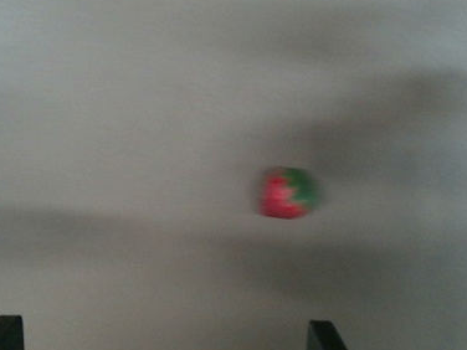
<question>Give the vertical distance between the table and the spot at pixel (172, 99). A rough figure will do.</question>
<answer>0 cm</answer>
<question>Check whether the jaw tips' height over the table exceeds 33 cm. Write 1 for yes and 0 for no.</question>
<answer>0</answer>
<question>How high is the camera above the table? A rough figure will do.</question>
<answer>30 cm</answer>
